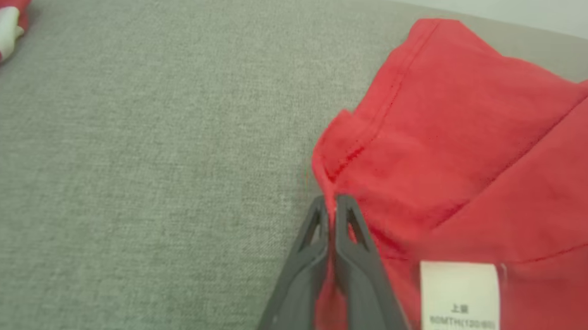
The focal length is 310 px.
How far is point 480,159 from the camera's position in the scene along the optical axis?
15.1 centimetres

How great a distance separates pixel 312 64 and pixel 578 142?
0.518 feet

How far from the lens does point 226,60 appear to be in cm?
20.0

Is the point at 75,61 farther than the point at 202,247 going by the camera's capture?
Yes

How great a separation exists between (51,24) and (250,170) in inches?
7.06

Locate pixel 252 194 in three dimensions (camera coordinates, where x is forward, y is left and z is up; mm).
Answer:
(139, 18, -13)

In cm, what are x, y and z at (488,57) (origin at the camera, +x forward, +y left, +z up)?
(20.3, -13.5, 7.5)

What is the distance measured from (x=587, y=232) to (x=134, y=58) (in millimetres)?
249

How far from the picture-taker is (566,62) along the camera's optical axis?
0.26 m

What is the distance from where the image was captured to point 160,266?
118mm

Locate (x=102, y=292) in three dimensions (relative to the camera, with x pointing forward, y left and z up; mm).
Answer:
(111, 69, -46)

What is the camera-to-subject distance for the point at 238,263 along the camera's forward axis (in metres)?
0.12

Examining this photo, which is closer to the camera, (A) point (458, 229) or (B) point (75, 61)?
(A) point (458, 229)

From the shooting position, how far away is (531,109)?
0.17 metres

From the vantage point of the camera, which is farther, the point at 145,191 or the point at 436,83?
the point at 436,83

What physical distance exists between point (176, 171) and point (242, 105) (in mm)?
53

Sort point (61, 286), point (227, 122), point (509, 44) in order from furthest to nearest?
point (509, 44), point (227, 122), point (61, 286)

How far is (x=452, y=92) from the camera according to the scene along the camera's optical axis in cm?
18.4

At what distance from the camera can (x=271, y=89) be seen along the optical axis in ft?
0.61

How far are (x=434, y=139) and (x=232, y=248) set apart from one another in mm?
120

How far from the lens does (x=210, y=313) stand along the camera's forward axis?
0.11m

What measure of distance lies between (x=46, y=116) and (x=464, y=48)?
25.3cm

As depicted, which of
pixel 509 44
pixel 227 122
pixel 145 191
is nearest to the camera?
pixel 145 191
